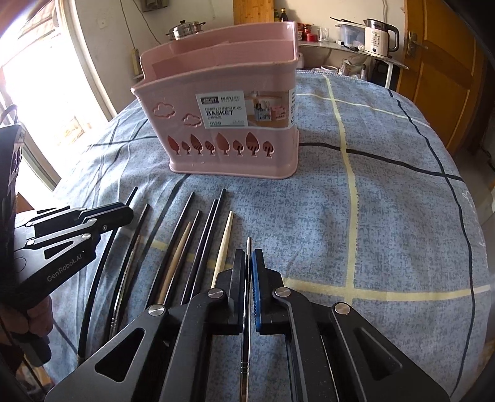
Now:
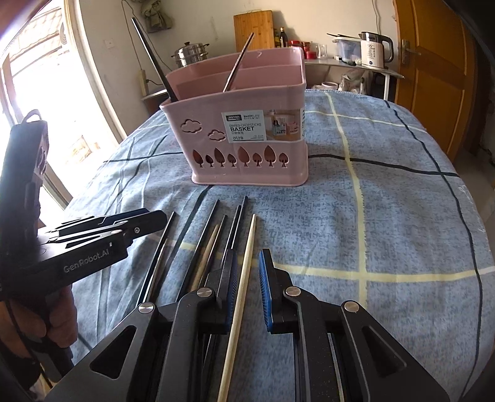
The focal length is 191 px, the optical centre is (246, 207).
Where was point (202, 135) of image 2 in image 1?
[175, 120]
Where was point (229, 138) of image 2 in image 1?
[205, 123]
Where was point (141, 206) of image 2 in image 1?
[117, 196]
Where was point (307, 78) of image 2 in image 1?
[306, 60]
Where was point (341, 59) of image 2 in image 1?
[343, 43]
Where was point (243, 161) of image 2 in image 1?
[222, 149]
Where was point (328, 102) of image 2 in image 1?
[326, 86]
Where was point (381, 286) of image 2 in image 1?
[369, 305]
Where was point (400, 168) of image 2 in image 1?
[402, 164]
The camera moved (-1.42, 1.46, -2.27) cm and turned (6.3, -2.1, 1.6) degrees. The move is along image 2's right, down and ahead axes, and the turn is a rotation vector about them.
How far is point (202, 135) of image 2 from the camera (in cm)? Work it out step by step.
Same point in image 1: (175, 120)
Lens distortion: too large to triangulate
Depth by eye ≈ 18.5 cm
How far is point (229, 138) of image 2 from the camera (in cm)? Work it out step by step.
Same point in image 1: (205, 123)
Lens distortion: too large to triangulate
Depth by eye ≈ 18.1 cm
